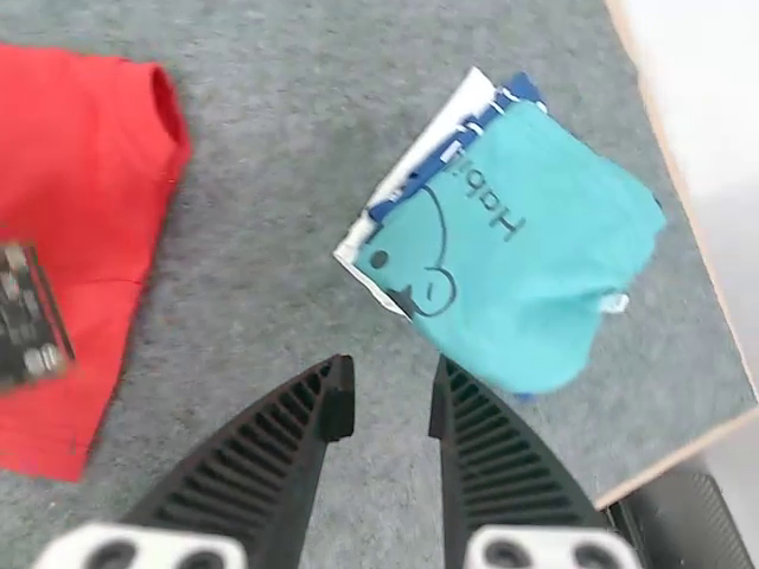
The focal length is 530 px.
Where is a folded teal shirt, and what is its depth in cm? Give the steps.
Pixel: (535, 285)
Endpoints: (406, 152), (609, 314)
Span in pixels = √((609 − 406)² + (314 − 152)²) = 260 px
Real span ≈ 16.7 cm
Depth = focal length × real span ÷ span in pixels = 530 × 16.7 ÷ 260 = 34.0 cm
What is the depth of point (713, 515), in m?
0.879
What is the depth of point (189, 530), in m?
0.077
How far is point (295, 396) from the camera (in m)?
0.119
